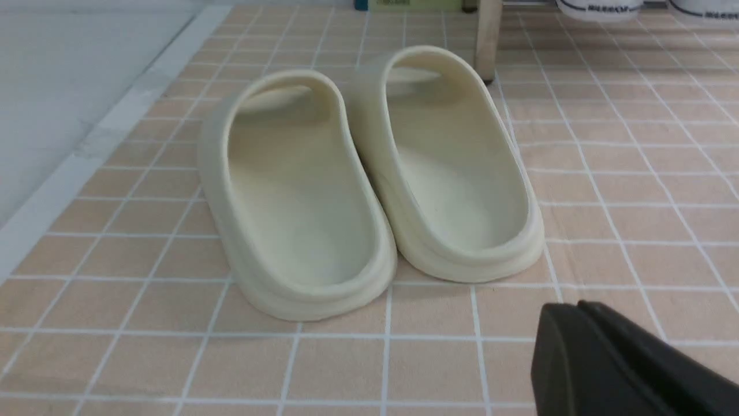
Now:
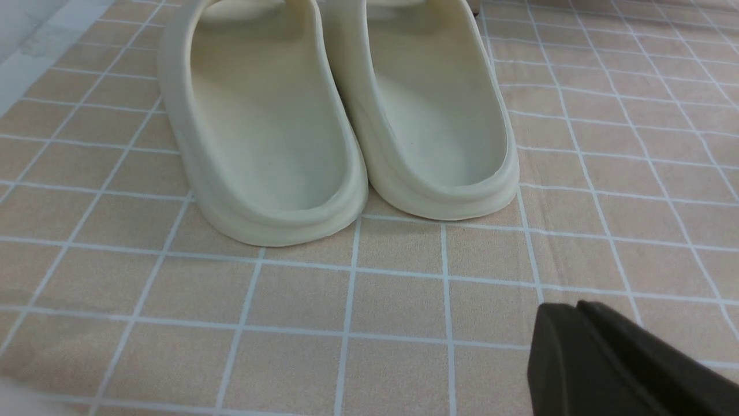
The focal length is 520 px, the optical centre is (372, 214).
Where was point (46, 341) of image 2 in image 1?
out of view
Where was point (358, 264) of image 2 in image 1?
[391, 332]
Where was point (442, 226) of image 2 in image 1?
[472, 288]
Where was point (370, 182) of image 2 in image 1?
[399, 251]
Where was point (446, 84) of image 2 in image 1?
[465, 150]
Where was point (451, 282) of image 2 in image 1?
[485, 343]
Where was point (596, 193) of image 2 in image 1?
[623, 243]
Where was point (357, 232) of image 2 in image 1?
[388, 300]
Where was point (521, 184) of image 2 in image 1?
[547, 240]
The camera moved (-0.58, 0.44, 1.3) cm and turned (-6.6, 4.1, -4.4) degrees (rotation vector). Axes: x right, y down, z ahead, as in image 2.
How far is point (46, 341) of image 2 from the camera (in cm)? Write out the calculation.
In image 1: out of view, so can't triangulate
Estimated depth ~ 23.1 cm
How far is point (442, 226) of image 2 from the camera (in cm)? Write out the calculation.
In image 1: (472, 288)
Lens distortion: small
Without the rotation = (472, 288) rotated by (6.6, -4.1, 4.4) degrees = (429, 233)
Shift in x = 429 - 442 = -13 px
Pixels from centre = 429 - 372 = 57 px
Depth = (focal length * move right - pixels from centre * move ahead) / shift = (520 * (-0.58) - 57 * 1.3) / (-13) = (-301.6 - 74.1) / (-13) = -375.7 / (-13) = 28.9 cm
